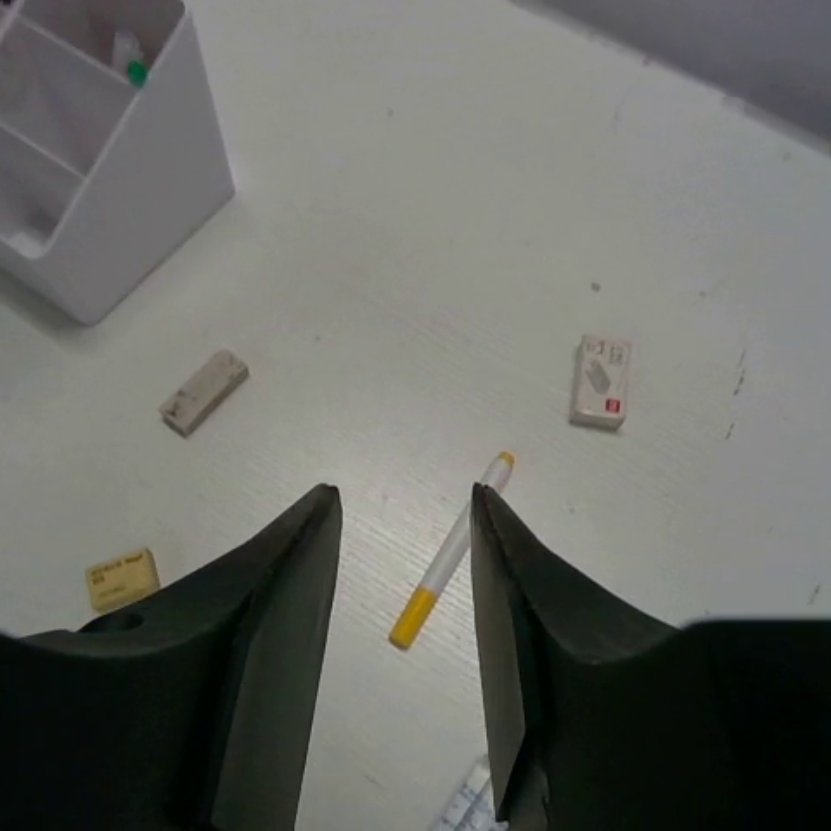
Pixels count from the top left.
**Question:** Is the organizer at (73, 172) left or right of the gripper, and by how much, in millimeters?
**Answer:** 186 mm to the left

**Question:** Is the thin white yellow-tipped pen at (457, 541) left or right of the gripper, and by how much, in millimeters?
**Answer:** 19 mm to the right

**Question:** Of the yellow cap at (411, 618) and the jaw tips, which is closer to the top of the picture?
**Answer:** the jaw tips

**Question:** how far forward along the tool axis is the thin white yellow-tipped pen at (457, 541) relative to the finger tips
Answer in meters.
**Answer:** 0.108 m

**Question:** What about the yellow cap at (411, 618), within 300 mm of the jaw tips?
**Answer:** yes

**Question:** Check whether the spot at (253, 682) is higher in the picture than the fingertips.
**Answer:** no

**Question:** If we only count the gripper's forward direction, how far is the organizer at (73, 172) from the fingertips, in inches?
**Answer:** 9.7 in

